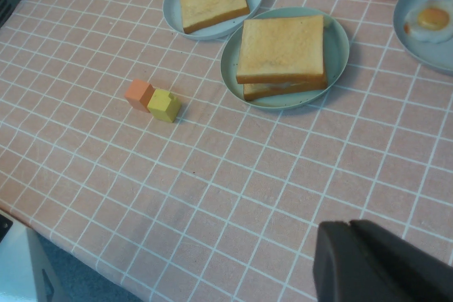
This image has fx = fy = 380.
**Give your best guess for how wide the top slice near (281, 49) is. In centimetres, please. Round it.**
11 cm

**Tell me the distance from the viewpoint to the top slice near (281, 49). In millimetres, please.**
547 mm

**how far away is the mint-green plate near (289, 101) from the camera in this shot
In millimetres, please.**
559 mm

